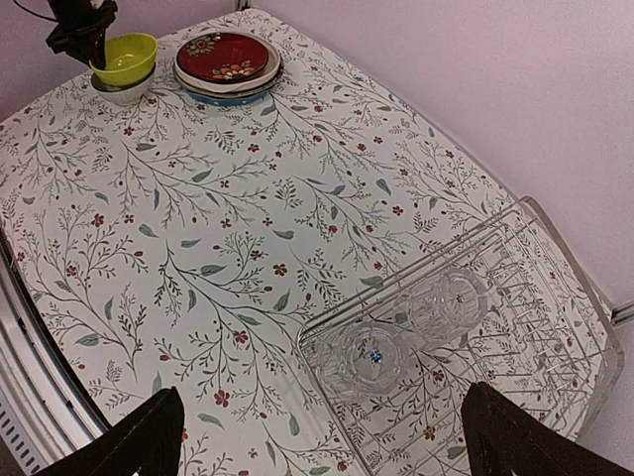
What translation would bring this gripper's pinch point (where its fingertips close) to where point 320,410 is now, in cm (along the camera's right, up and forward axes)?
(0.1, -14.0, 24.9)

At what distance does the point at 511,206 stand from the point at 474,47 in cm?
29.9

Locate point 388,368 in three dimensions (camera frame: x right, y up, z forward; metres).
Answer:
(0.060, -0.112, 0.269)

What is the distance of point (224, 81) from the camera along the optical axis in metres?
0.474

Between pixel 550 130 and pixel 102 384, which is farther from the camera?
pixel 550 130

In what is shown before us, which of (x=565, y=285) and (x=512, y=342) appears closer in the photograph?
(x=512, y=342)

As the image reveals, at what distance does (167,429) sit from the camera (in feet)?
0.267

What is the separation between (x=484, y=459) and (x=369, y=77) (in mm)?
694

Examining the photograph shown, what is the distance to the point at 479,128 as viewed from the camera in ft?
1.876

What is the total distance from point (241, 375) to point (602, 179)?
64.7cm

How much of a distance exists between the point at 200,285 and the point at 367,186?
0.277 metres

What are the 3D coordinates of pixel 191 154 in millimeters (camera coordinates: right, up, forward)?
(-186, 120, 462)

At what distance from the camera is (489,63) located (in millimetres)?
481

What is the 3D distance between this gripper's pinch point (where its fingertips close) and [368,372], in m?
0.184

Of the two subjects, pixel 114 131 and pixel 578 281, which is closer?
pixel 114 131

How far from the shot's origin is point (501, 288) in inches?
18.54

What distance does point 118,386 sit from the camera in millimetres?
302

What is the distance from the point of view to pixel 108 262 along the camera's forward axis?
0.363 metres

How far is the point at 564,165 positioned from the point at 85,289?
76.5cm

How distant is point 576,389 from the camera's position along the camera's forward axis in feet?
1.357

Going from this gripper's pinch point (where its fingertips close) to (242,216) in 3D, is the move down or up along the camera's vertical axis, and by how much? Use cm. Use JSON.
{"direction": "up", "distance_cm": 7.8}

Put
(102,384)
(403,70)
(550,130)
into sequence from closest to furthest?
(102,384) < (550,130) < (403,70)

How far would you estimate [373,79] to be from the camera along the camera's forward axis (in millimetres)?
646

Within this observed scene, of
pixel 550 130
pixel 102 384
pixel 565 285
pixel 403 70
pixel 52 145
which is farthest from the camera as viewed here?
pixel 403 70

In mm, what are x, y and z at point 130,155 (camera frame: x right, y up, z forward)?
(-279, 120, 439)

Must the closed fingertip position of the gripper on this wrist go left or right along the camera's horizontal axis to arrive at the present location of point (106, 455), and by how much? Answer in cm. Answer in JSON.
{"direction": "left", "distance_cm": 4.8}

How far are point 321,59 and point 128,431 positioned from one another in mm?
712
